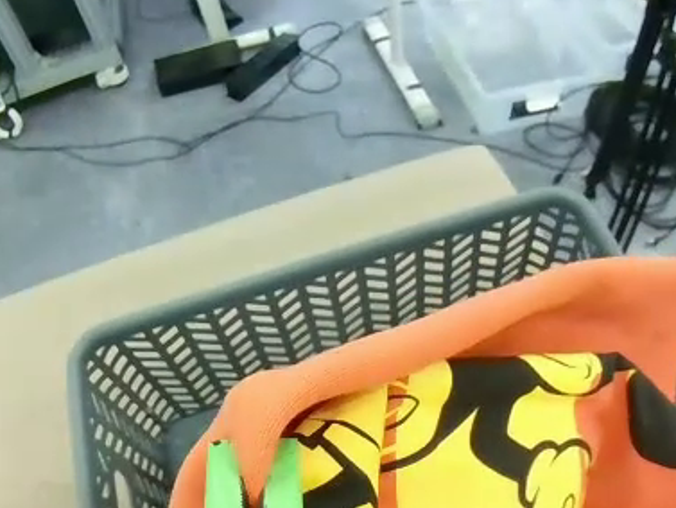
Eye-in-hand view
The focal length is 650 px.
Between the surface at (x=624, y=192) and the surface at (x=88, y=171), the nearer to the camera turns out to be the surface at (x=624, y=192).
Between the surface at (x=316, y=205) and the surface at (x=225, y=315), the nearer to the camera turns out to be the surface at (x=225, y=315).
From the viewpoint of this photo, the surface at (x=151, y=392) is 39.6 cm away.
